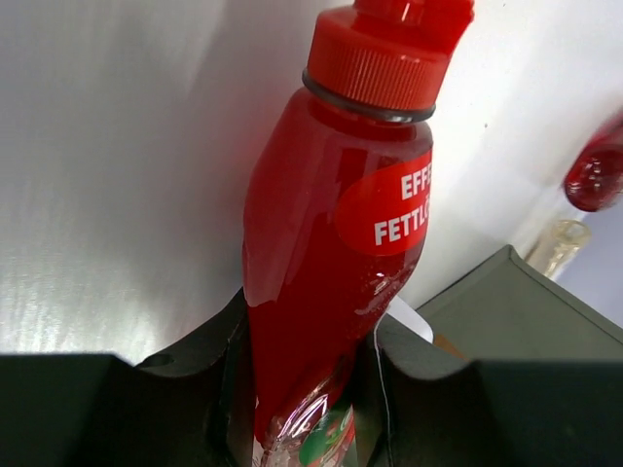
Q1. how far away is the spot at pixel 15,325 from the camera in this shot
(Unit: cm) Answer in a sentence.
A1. In this image, the depth of the spot at pixel 15,325 is roughly 10.0 cm.

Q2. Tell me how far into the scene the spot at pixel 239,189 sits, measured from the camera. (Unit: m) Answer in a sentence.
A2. The camera is separated from the spot at pixel 239,189 by 0.121 m.

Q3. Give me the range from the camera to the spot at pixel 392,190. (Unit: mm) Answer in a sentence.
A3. The z-distance from the camera to the spot at pixel 392,190 is 73 mm.

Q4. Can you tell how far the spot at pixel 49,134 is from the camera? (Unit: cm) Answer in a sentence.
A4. Looking through the camera, the spot at pixel 49,134 is about 7.8 cm away.

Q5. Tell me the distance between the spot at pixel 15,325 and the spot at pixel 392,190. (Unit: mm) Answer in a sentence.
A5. The distance of the spot at pixel 15,325 from the spot at pixel 392,190 is about 103 mm.

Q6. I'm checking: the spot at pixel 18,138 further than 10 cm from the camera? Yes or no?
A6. No

